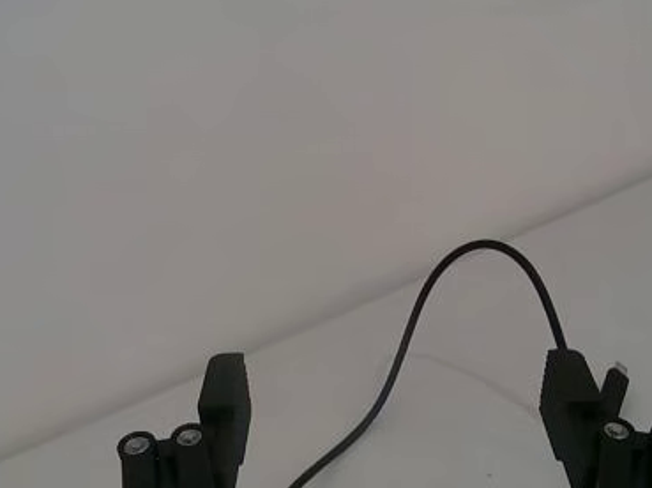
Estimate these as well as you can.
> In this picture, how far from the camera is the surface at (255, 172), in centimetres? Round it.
43 centimetres
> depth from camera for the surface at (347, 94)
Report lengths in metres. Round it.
0.44 metres
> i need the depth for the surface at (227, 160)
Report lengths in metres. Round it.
0.42 metres
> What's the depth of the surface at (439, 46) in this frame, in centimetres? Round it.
46 centimetres
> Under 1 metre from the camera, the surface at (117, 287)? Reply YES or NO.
YES
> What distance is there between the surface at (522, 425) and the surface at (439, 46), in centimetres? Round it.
25 centimetres
